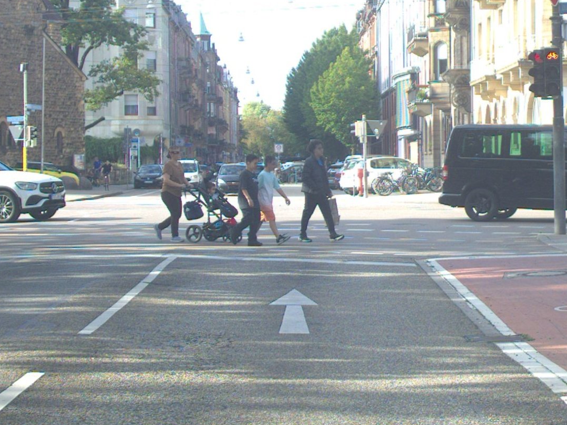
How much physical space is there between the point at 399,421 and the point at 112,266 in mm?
13166

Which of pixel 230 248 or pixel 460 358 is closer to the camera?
pixel 460 358

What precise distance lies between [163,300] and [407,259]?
687 centimetres

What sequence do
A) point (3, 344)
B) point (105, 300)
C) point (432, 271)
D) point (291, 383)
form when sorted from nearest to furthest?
1. point (291, 383)
2. point (3, 344)
3. point (105, 300)
4. point (432, 271)

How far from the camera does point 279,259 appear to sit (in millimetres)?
24049

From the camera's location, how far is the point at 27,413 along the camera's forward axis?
33.8 ft

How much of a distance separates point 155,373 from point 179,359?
33.1 inches

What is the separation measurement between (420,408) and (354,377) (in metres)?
1.52

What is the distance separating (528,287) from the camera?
19434mm

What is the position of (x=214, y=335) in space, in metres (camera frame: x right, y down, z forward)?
(-0.56, 1.00, 14.81)

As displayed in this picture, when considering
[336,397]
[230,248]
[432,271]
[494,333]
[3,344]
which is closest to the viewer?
[336,397]

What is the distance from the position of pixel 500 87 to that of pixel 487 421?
215 ft

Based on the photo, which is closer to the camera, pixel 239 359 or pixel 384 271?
pixel 239 359

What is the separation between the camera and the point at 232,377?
39.1 feet

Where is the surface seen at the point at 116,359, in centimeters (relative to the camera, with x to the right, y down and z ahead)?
(-119, 104, 1292)

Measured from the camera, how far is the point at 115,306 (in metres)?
17.4

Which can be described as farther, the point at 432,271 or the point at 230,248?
the point at 230,248

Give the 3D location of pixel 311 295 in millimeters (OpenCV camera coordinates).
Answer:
(295, 867, 18963)

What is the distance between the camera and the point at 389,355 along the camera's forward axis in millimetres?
13428

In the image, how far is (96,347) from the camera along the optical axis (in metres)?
13.9

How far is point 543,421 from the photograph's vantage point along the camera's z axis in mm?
9883

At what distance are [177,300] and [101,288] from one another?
1674mm

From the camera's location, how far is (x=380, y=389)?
11360mm
